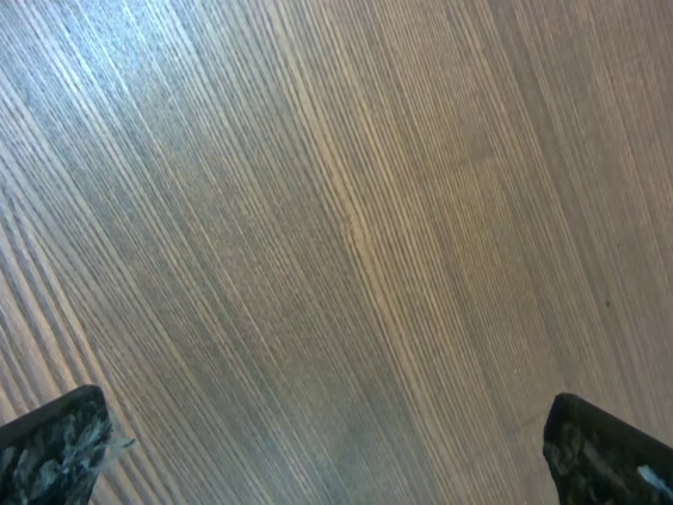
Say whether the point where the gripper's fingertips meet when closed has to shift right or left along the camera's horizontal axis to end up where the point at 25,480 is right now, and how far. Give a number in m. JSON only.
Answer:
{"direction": "left", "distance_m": 0.047}

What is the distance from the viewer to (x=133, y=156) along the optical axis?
19.1 cm

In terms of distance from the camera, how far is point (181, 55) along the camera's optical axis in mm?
194

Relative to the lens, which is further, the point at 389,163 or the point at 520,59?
the point at 520,59

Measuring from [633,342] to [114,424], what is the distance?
0.321m

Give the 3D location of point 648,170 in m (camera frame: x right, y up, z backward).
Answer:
(0.208, 0.055, -0.303)

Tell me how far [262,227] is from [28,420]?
0.145 meters

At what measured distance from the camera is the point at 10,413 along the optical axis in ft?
0.594

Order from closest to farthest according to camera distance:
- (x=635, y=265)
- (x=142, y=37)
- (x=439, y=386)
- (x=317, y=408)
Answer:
(x=142, y=37)
(x=317, y=408)
(x=439, y=386)
(x=635, y=265)

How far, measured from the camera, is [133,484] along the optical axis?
0.200 m

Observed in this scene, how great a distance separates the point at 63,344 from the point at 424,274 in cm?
17.3

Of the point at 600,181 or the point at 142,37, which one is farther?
the point at 600,181

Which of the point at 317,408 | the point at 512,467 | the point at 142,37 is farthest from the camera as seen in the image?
the point at 512,467

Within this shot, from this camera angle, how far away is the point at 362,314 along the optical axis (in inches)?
9.23

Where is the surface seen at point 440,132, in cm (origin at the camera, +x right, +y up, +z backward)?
(5.6, 6.4, -24.4)

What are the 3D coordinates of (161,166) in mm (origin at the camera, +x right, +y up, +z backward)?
(-75, 37, -195)

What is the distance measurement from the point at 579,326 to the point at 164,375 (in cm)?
24.9

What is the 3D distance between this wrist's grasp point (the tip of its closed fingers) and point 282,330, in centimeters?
12.7

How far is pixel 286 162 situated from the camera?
215mm

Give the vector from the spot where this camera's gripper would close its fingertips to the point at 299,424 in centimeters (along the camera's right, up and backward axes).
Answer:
(-1.7, -5.2, -13.1)

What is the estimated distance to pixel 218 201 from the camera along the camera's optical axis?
0.205 meters

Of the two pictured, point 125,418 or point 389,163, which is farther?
point 389,163

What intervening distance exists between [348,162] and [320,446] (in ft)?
0.475

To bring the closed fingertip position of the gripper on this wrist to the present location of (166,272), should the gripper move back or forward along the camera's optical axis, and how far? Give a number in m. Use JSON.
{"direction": "forward", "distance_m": 0.104}

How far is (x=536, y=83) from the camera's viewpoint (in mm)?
264

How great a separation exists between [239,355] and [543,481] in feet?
0.713

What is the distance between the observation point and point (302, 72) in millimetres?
214
